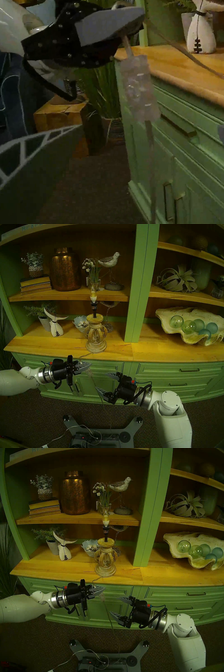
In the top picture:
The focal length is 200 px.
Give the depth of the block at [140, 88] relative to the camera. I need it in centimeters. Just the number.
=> 18
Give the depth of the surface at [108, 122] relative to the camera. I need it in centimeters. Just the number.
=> 154
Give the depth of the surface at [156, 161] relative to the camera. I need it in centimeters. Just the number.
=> 67
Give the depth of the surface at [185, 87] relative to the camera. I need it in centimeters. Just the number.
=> 34
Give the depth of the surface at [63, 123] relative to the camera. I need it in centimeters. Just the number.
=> 147
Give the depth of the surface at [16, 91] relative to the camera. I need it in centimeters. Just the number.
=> 135
